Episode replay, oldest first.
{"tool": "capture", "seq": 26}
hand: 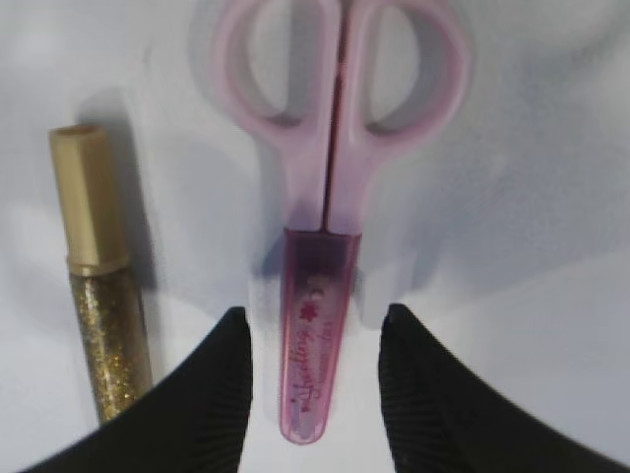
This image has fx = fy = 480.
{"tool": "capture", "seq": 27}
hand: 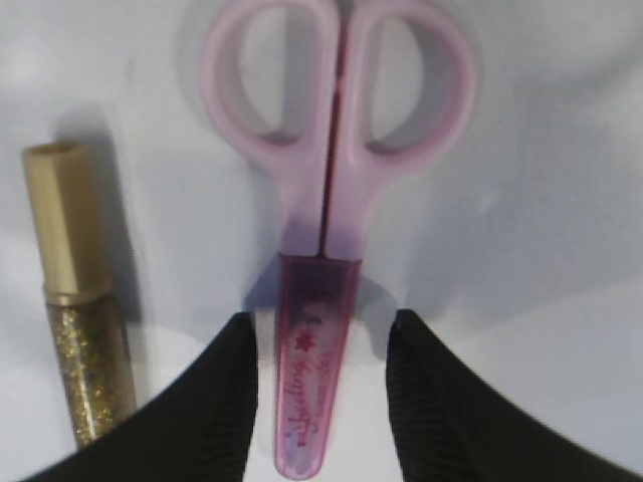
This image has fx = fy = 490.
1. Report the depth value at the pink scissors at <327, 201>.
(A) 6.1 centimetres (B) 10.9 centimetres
(B)
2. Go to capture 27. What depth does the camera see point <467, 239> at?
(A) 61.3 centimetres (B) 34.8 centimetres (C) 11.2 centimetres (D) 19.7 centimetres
(C)
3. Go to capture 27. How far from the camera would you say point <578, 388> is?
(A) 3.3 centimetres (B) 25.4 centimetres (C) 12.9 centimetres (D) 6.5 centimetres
(C)
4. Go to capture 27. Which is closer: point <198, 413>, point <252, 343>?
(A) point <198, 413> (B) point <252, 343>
(A)
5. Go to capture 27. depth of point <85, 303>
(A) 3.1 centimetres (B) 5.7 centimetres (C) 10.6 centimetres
(C)
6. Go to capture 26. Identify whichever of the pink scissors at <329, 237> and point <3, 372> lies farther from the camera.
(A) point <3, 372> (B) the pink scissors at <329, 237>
(A)
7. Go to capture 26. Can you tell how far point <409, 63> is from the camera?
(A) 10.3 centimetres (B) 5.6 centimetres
(A)
